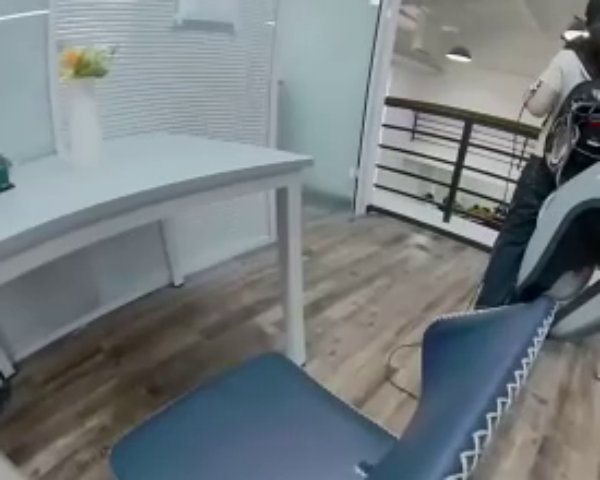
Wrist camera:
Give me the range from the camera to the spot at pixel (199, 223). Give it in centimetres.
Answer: 190.6
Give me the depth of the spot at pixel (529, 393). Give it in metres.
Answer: 0.963
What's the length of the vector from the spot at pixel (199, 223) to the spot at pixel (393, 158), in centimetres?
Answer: 180.8
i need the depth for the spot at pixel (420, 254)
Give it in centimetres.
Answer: 218.7
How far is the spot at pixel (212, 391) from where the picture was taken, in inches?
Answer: 24.3
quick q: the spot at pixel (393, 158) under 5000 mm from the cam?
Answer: yes
